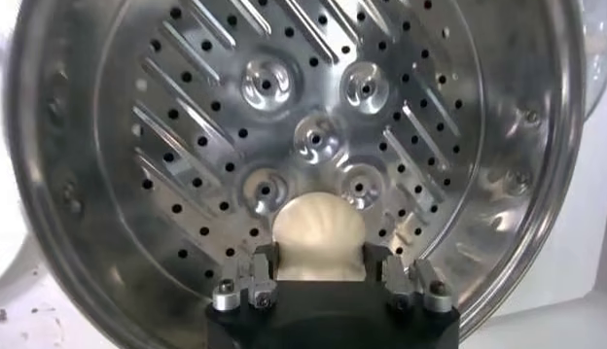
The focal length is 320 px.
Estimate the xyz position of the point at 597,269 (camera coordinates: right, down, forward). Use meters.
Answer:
(0.539, 0.174, 0.574)

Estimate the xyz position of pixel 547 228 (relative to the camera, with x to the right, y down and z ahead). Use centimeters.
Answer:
(15.3, 3.4, 19.7)

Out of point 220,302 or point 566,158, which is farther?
point 566,158

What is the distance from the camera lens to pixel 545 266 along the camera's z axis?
0.51m

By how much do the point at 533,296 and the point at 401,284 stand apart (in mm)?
519

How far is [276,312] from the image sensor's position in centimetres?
13.9

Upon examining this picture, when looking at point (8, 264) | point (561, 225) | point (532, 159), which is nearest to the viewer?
point (532, 159)

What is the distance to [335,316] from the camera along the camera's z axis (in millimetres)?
137

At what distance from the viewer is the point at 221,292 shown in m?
0.14

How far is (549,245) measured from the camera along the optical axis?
19.82 inches

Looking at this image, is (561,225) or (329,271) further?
(561,225)

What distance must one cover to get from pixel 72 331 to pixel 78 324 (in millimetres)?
10

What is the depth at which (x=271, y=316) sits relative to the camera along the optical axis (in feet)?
0.45

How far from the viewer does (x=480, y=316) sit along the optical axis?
23.5 cm

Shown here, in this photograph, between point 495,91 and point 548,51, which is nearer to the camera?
point 548,51

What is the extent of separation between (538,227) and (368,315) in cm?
13.8

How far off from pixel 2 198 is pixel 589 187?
2.502 ft

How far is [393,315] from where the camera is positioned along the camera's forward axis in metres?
0.14

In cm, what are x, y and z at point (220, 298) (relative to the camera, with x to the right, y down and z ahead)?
(-3.7, 5.5, 13.9)

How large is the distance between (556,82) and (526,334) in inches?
18.31

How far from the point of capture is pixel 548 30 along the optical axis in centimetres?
17.9

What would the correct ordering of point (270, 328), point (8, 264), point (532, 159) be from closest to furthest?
point (270, 328), point (532, 159), point (8, 264)
